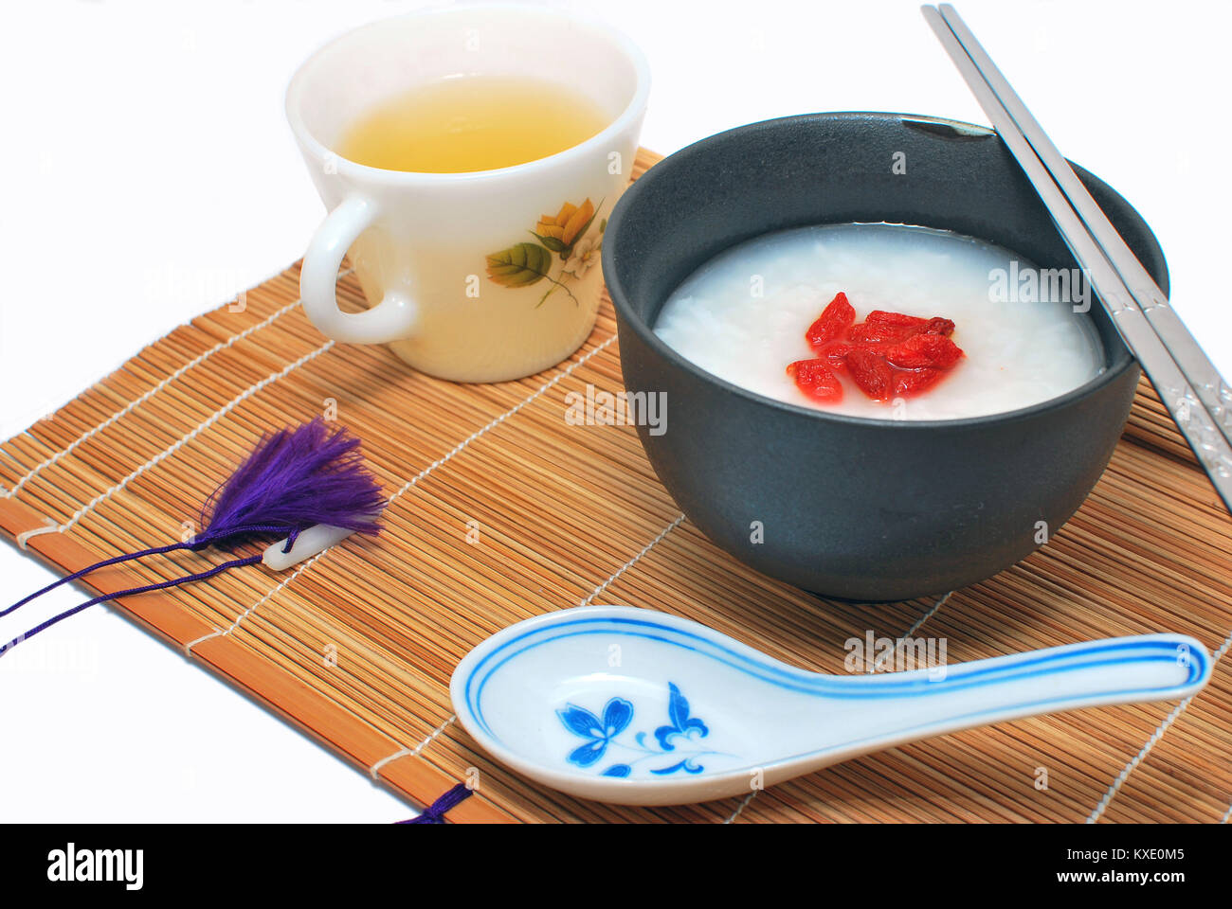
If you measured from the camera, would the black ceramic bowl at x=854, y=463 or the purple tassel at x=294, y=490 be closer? black ceramic bowl
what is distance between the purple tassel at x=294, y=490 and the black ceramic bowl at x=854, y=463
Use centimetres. 13.6
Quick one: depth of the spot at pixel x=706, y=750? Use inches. 14.4
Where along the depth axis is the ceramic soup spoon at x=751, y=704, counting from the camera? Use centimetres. 37.0
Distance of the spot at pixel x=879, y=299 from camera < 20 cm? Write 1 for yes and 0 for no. 0
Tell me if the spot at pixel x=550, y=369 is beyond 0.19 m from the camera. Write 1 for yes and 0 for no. 1
